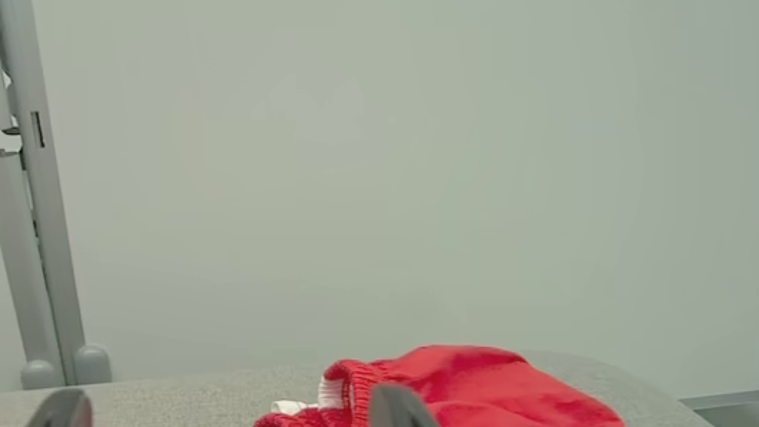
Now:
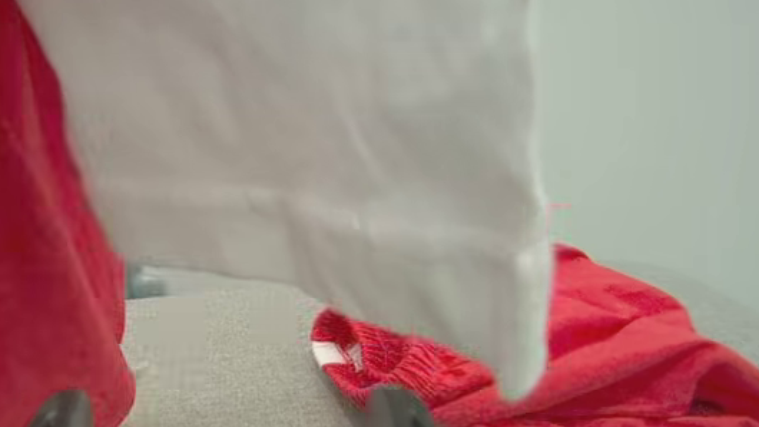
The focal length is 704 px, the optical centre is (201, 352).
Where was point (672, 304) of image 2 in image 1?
[608, 415]
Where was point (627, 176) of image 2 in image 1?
[563, 258]
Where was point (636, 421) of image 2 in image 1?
out of view
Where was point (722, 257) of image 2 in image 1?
[654, 335]
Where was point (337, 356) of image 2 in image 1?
out of view
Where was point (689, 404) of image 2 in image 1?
out of view
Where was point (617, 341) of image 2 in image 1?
out of view
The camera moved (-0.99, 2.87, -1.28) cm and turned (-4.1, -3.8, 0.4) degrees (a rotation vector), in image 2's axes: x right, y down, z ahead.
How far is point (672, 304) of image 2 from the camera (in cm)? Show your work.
Match in image 1: (608, 415)
Lens distortion: small
Corrected for the turn = (608, 415) rotated by (4.1, 3.8, -0.4) degrees = (671, 363)
Shift in y = 363 - 304 = 59 px
Pixels from centre = 363 - 352 = 11 px
Depth = (focal length × move down - pixels from centre × move ahead) / shift = (704 × 2.87 - 11 × (-1.28)) / 59 = (2020.48 - (-14.08)) / 59 = 2034.56 / 59 = 34.5 cm
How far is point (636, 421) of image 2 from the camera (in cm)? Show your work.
Match in image 1: out of view, so can't triangulate
Depth by eye ≈ 27.4 cm
